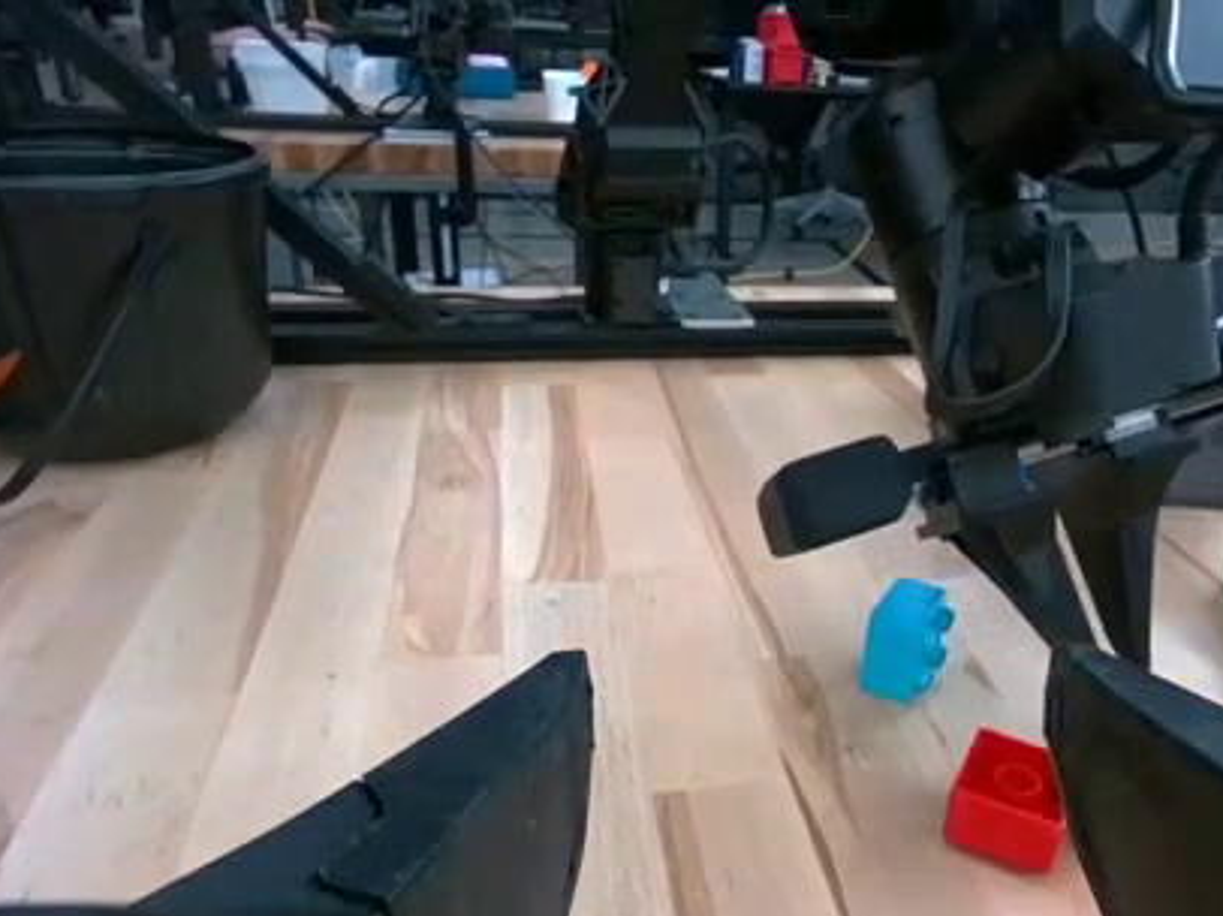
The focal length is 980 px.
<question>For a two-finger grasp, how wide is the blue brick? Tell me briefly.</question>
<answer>The breadth of the blue brick is about 2.9 cm.</answer>
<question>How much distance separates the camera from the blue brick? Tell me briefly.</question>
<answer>In this image, the depth of the blue brick is roughly 33.8 cm.</answer>
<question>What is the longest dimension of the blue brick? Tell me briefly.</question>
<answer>The estimate for the length of the blue brick is 4.5 cm.</answer>
